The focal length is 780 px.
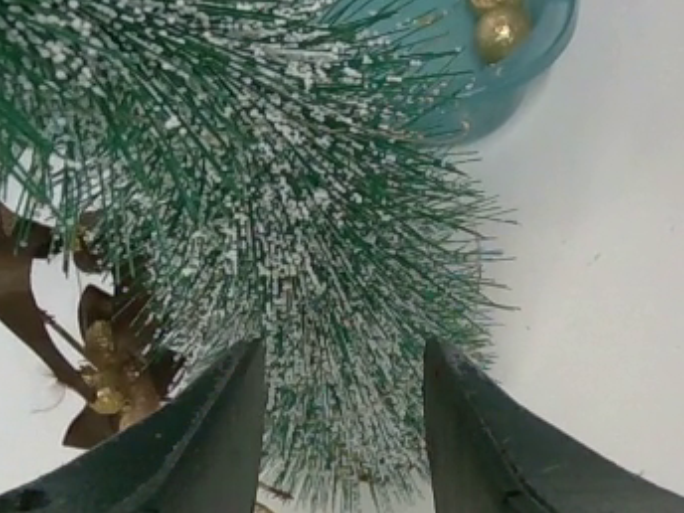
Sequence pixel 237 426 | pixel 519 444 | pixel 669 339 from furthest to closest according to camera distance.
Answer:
pixel 669 339 > pixel 237 426 > pixel 519 444

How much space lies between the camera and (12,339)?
1.705 ft

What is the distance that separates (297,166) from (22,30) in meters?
0.063

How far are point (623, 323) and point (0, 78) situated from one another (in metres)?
0.367

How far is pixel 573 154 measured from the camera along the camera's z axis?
18.98 inches

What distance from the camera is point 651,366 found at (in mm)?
410

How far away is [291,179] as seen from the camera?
6.90 inches

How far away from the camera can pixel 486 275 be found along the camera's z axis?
459mm

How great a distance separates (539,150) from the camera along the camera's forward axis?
1.607 ft

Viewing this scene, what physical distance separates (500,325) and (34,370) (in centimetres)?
29.7

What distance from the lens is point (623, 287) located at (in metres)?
0.435

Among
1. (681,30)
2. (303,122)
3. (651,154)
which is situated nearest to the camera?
(303,122)

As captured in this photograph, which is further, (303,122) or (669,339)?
(669,339)

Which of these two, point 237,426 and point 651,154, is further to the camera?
point 651,154

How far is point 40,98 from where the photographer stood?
141 mm

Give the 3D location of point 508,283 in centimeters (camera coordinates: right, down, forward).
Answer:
(9.7, 1.6, 45.3)

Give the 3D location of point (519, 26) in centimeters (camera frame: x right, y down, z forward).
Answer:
(11.5, -14.8, 50.2)

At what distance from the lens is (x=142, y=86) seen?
0.148 m

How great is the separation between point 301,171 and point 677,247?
32.9cm

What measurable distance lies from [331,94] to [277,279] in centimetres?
5.0

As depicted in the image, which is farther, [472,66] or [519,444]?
[472,66]

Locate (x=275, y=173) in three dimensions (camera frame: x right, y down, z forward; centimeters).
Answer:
(-1.5, -1.8, 17.3)

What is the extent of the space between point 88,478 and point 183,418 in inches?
0.81
